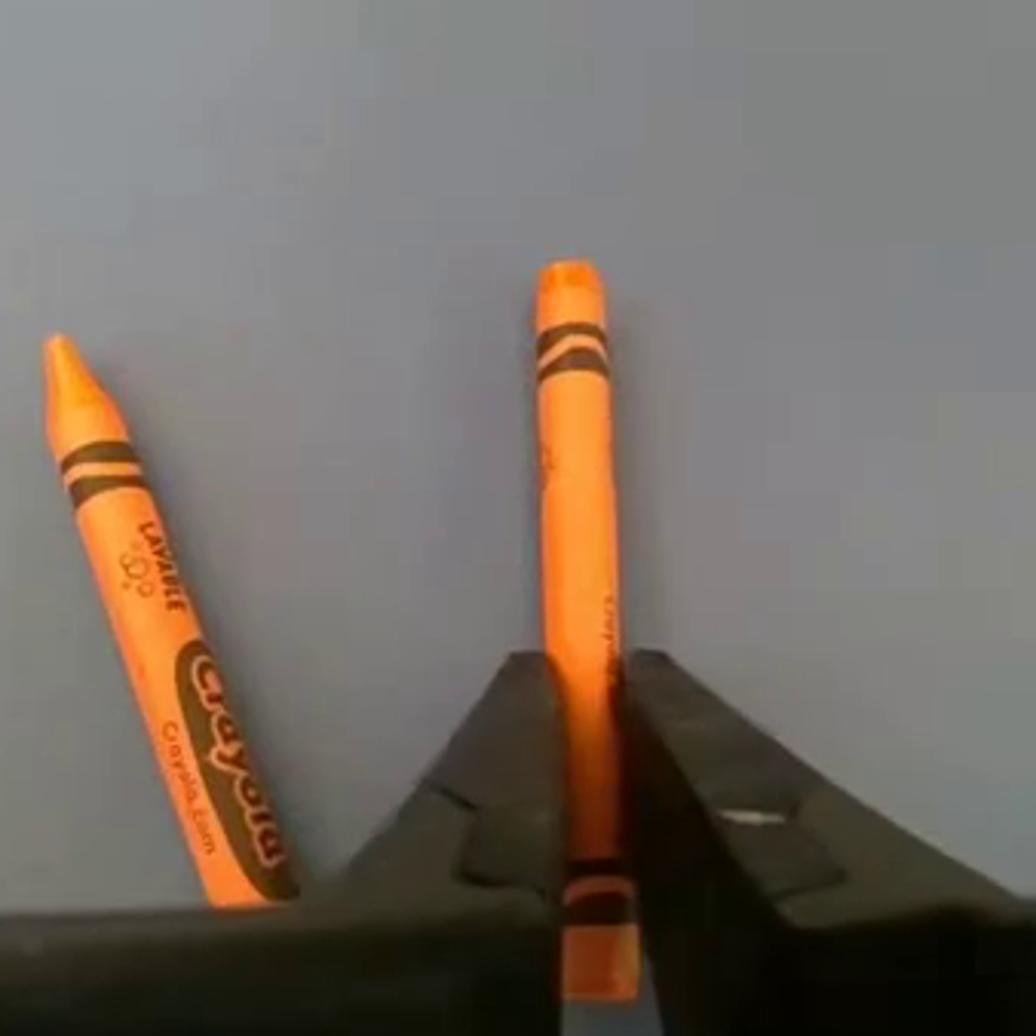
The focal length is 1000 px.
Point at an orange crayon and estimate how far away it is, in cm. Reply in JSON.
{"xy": [571, 525], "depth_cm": 10.5}
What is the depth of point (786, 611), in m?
0.110
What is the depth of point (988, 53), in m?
0.133
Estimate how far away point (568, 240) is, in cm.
12.3
